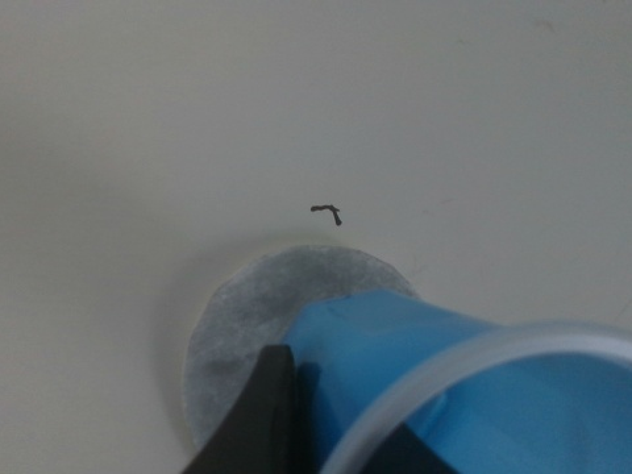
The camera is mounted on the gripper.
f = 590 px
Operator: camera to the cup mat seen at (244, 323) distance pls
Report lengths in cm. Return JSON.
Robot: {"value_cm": 19.5}
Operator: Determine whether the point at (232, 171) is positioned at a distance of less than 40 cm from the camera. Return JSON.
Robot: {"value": true}
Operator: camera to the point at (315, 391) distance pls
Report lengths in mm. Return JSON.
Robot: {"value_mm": 108}
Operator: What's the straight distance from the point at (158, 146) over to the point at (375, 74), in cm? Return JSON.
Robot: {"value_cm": 9.1}
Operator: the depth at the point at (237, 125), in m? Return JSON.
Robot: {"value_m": 0.218}
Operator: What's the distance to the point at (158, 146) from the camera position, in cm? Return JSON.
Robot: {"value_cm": 20.8}
